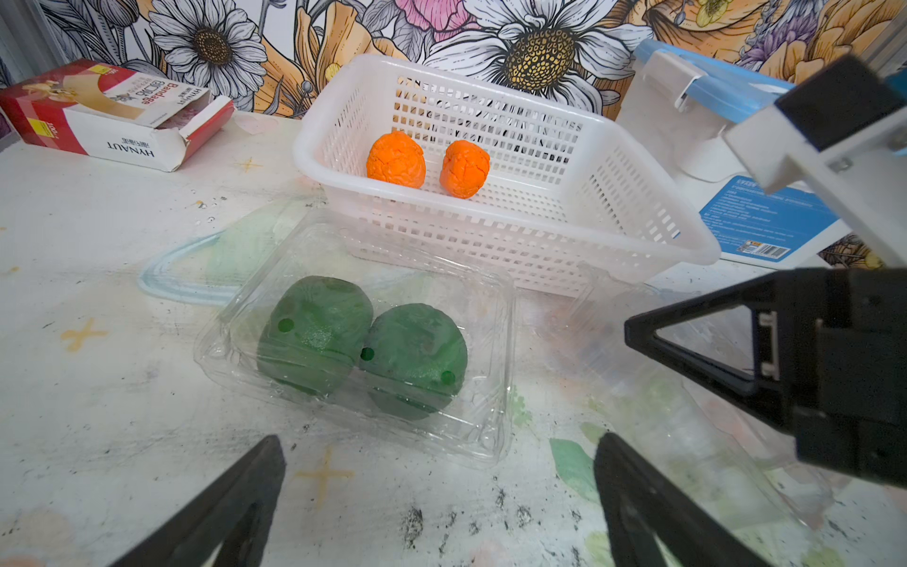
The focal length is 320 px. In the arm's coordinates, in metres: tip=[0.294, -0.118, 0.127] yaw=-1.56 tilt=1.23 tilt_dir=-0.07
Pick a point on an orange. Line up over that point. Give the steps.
Orange: at (395, 164)
Where the gripper would land: (399, 520)
Gap right in the picture ~ -0.036 m
Gap up in the picture ~ 0.282 m
Picture right, in the arm's axes = (cos(yaw), sin(yaw)) = (cos(-1.56), sin(-1.56)) = (0.011, -1.000)
Picture up, in the arm's axes = (-sin(yaw), cos(yaw)) = (1.000, 0.011)
Move = gap right * picture right + gap up * picture up = -0.036 * (0.011, -1.000) + 0.282 * (1.000, 0.011) = (0.282, 0.039) m
New position = tip + move = (0.294, -0.118) + (0.282, 0.039) = (0.576, -0.079) m
Length of the move = sqrt(0.282**2 + 0.039**2) = 0.285 m
Lined up before moving (within 0.02 m)? 0.285 >= 0.02, so no
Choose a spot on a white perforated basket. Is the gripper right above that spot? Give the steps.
White perforated basket: at (577, 197)
Where the gripper would land: (399, 520)
Gap right in the picture ~ 0.213 m
Gap up in the picture ~ 0.344 m
Picture right, in the arm's axes = (cos(yaw), sin(yaw)) = (cos(-1.56), sin(-1.56)) = (0.011, -1.000)
Picture up, in the arm's axes = (-sin(yaw), cos(yaw)) = (1.000, 0.011)
Move = gap right * picture right + gap up * picture up = 0.213 * (0.011, -1.000) + 0.344 * (1.000, 0.011) = (0.346, -0.209) m
New position = tip + move = (0.294, -0.118) + (0.346, -0.209) = (0.640, -0.327) m
Length of the move = sqrt(0.346**2 + (-0.209)**2) = 0.404 m
Lined up (within 0.02 m)? 0.404 >= 0.02, so no
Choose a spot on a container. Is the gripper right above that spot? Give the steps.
Container: at (458, 424)
Where the gripper would land: (399, 520)
Gap right in the picture ~ 0.037 m
Gap up in the picture ~ 0.053 m
Picture right, in the arm's axes = (cos(yaw), sin(yaw)) = (cos(-1.56), sin(-1.56)) = (0.011, -1.000)
Picture up, in the arm's axes = (-sin(yaw), cos(yaw)) = (1.000, 0.011)
Move = gap right * picture right + gap up * picture up = 0.037 * (0.011, -1.000) + 0.053 * (1.000, 0.011) = (0.053, -0.036) m
New position = tip + move = (0.294, -0.118) + (0.053, -0.036) = (0.347, -0.154) m
Length of the move = sqrt(0.053**2 + (-0.036)**2) = 0.064 m
Lined up (within 0.02 m)? 0.064 >= 0.02, so no
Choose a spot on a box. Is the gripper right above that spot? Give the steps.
Box: at (92, 109)
Where the gripper would land: (399, 520)
Gap right in the picture ~ -0.324 m
Gap up in the picture ~ 0.289 m
Picture right, in the arm's axes = (cos(yaw), sin(yaw)) = (cos(-1.56), sin(-1.56)) = (0.011, -1.000)
Picture up, in the arm's axes = (-sin(yaw), cos(yaw)) = (1.000, 0.011)
Move = gap right * picture right + gap up * picture up = -0.324 * (0.011, -1.000) + 0.289 * (1.000, 0.011) = (0.285, 0.327) m
New position = tip + move = (0.294, -0.118) + (0.285, 0.327) = (0.579, 0.209) m
Length of the move = sqrt(0.285**2 + 0.327**2) = 0.434 m
Lined up (within 0.02 m)? 0.434 >= 0.02, so no
